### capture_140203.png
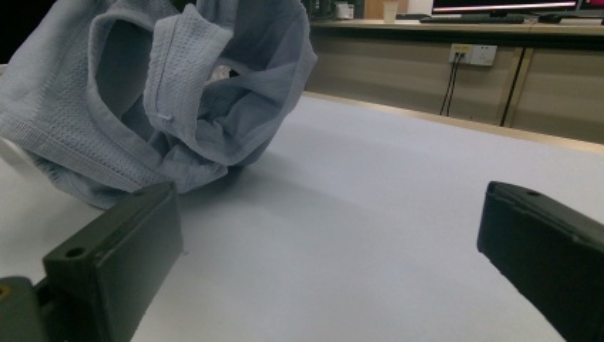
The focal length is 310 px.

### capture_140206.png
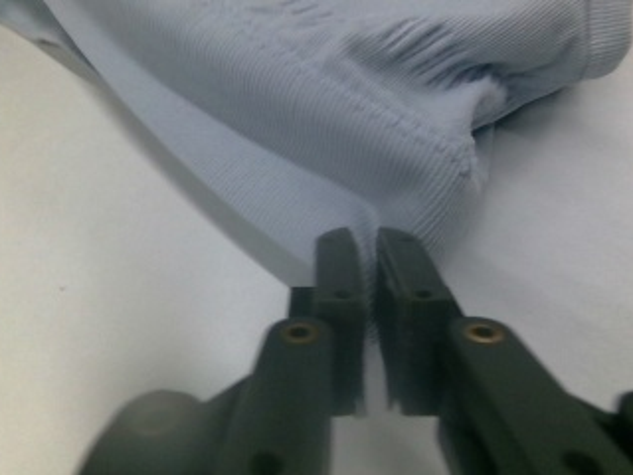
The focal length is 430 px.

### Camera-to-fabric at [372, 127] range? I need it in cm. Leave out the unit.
9.5

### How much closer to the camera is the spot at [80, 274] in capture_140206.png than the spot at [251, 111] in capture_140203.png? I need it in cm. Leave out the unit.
10.1

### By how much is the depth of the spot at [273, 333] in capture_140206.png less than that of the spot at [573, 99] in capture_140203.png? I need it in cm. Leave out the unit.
109.6

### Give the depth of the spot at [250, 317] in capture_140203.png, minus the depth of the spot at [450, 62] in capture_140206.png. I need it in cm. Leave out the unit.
6.7

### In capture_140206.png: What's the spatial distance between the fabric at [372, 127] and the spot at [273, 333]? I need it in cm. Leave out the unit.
5.1

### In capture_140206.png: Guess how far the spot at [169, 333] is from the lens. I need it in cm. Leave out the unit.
13.2

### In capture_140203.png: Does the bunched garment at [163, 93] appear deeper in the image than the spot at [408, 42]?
No.

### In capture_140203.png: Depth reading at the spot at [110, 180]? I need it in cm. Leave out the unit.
20.6

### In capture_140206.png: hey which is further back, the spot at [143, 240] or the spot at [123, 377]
spot at [143, 240]

